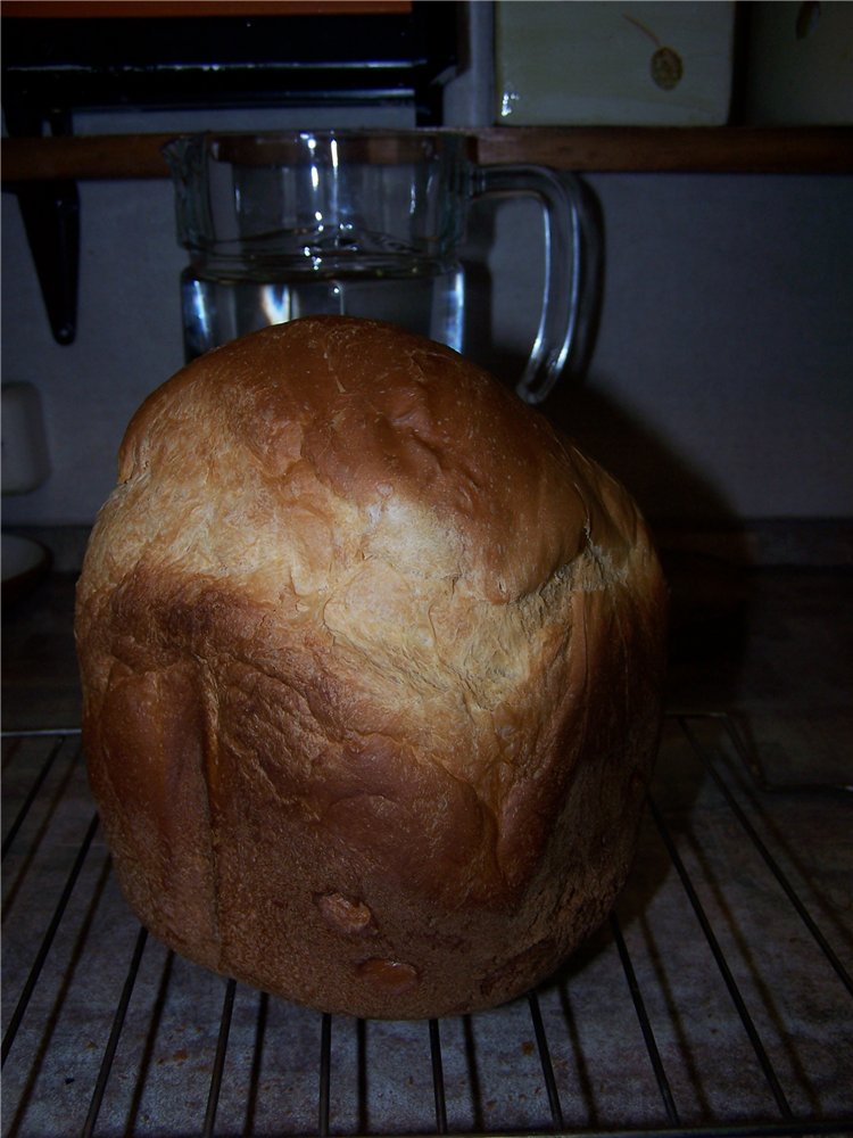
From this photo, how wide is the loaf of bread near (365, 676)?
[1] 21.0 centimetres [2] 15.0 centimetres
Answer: [2]
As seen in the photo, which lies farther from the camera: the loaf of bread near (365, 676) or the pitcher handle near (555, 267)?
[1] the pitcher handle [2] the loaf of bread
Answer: [1]
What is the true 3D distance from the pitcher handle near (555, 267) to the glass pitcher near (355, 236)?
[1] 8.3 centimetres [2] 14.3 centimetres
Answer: [1]
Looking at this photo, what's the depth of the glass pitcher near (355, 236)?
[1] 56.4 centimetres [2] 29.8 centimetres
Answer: [1]
